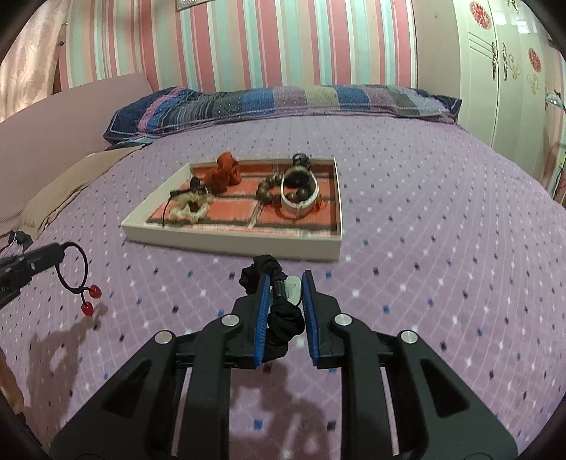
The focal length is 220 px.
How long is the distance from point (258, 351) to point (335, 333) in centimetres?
2.8

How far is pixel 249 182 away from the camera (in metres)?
0.42

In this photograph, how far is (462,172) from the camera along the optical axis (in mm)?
416

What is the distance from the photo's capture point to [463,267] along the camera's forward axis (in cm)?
20.3

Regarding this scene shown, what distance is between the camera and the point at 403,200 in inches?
13.24

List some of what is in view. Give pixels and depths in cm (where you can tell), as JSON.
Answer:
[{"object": "thin black hair tie", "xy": [76, 269]}, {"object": "black scrunchie", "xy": [283, 318], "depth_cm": 10.1}, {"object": "tray", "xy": [230, 241], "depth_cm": 25.2}]

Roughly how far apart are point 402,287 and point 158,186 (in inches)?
21.55

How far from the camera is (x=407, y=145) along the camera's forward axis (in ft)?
1.84

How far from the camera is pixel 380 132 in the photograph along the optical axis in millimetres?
693

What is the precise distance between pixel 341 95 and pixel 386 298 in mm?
1077

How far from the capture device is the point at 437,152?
52.4 cm

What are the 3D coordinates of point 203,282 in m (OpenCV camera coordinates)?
(-0.090, 0.065, 0.231)

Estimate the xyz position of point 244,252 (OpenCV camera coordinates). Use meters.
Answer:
(-0.046, 0.033, 0.259)

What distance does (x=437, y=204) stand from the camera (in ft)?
1.04

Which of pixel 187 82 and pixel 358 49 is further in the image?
pixel 187 82

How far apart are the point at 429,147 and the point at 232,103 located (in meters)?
0.94

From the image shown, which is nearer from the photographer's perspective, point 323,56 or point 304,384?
point 304,384

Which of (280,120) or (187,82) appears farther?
(187,82)
